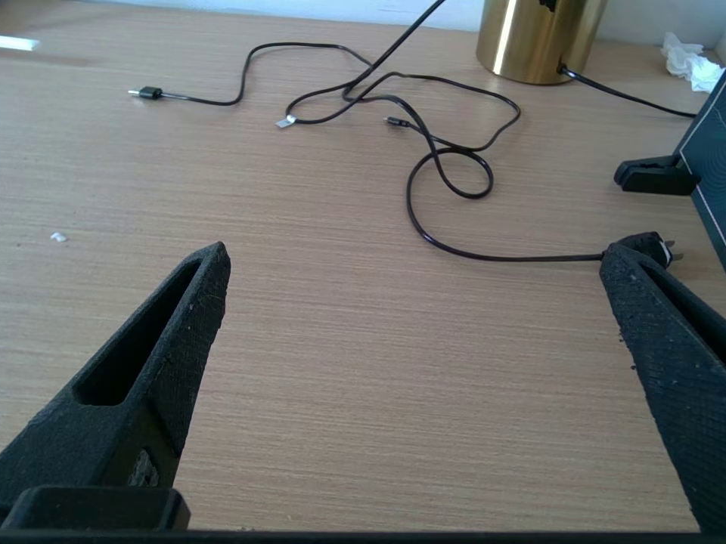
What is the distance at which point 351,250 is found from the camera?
14.08 inches

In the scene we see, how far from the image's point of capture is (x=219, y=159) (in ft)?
1.379

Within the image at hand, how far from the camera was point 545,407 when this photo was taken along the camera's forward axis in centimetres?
28.4

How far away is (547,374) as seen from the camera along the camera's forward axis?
0.977ft

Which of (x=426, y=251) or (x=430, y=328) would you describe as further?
(x=426, y=251)

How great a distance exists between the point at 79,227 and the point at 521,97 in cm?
42.0

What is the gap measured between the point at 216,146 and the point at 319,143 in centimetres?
9.0

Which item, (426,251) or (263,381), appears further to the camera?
(426,251)

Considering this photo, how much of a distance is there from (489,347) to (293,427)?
0.431 ft

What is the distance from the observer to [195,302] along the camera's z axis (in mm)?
98

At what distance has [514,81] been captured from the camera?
0.508 m

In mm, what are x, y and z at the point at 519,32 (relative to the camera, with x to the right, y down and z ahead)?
(155, -237, 472)

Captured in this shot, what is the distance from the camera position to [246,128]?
44.9cm

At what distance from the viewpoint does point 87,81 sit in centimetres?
49.3

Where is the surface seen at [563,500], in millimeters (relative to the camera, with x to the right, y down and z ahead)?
(106, 122, 251)

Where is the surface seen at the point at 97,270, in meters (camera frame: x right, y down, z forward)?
(-0.185, -0.001, 0.342)

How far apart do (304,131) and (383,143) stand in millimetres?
74

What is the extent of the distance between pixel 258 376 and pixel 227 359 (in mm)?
24

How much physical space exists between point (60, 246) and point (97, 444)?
0.344 meters

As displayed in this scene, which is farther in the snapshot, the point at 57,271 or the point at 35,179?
the point at 35,179

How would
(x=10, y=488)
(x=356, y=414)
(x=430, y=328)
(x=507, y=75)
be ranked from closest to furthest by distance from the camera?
(x=10, y=488) < (x=356, y=414) < (x=430, y=328) < (x=507, y=75)

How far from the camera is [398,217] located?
1.246ft

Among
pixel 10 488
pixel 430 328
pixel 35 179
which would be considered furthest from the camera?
pixel 35 179
